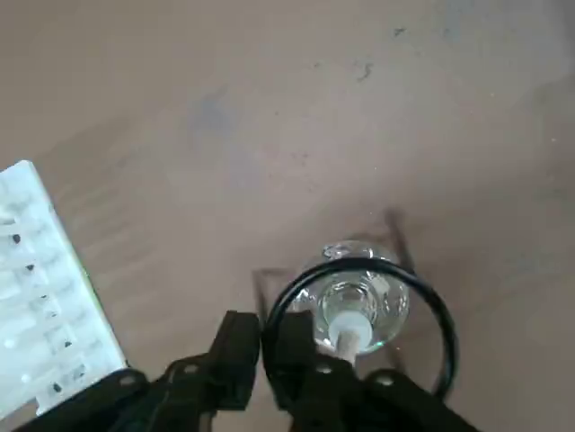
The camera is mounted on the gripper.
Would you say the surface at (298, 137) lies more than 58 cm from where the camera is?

Nope.

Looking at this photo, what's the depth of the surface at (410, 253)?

26.4 cm.

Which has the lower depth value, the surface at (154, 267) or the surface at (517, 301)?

The surface at (517, 301).

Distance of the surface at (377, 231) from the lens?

26.6 cm.

